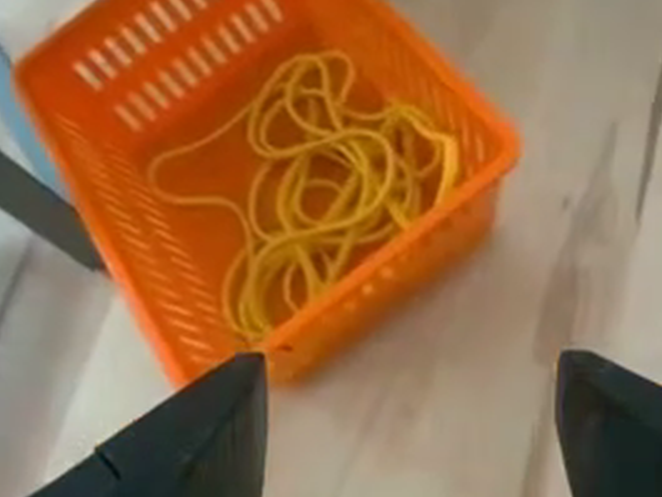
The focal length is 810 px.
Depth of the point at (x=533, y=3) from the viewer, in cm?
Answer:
About 29.0cm
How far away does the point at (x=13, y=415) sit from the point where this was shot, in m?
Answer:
About 0.296m
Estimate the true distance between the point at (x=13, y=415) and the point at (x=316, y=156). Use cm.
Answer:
About 14.5cm
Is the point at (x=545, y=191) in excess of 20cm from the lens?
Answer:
Yep
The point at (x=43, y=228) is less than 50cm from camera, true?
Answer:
Yep
